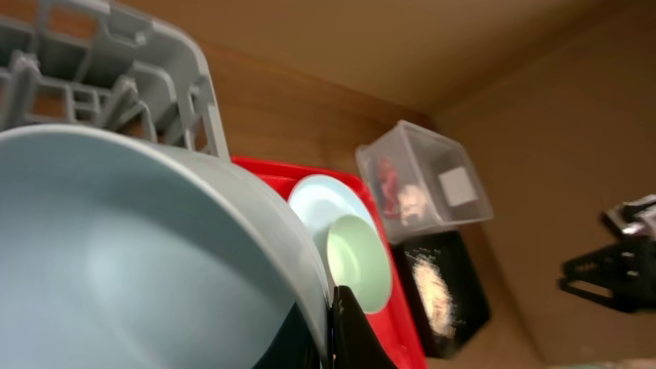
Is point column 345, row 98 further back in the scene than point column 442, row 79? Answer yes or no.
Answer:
no
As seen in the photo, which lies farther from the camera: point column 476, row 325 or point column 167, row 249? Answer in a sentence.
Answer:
It would be point column 476, row 325.
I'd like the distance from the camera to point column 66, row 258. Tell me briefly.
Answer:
Looks like 107 mm.
